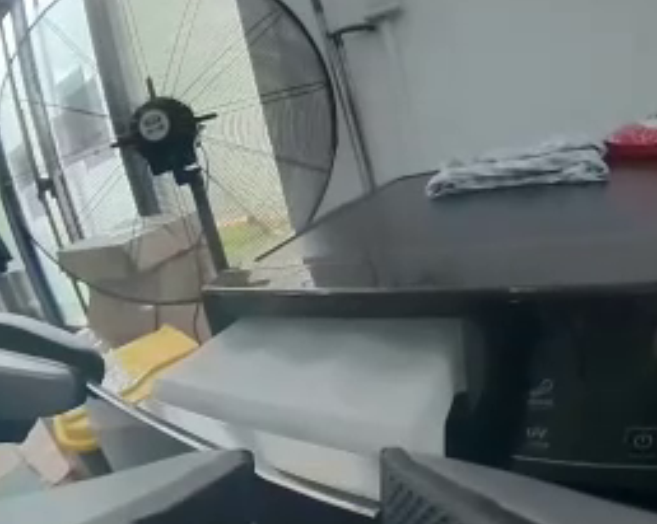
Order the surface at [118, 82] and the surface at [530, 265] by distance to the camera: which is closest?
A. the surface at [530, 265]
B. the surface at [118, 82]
A
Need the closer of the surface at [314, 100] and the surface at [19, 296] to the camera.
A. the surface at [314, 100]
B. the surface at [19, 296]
A
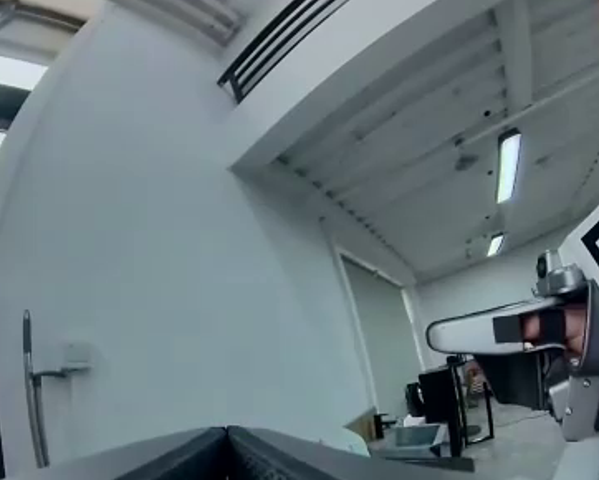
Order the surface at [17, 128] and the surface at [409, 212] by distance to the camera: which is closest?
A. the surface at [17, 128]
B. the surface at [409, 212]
A
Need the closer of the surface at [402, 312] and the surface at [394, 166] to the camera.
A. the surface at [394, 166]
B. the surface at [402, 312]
A
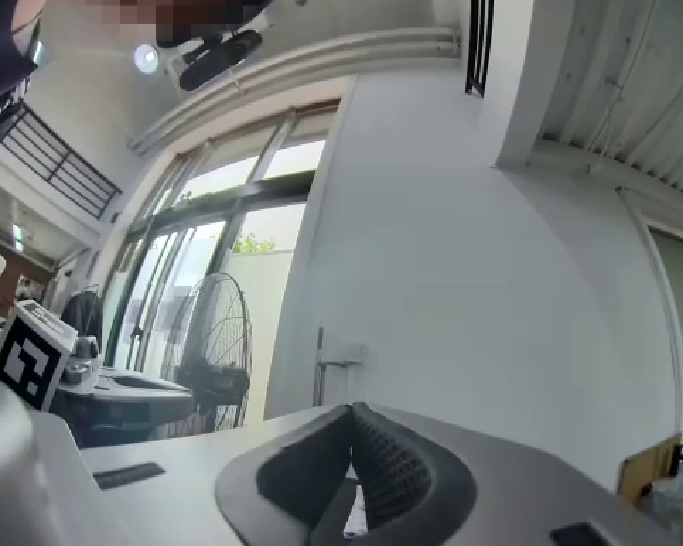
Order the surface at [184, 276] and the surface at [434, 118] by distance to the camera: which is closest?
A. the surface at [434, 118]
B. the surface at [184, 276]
A
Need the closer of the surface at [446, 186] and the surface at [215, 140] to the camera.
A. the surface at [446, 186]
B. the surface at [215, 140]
A
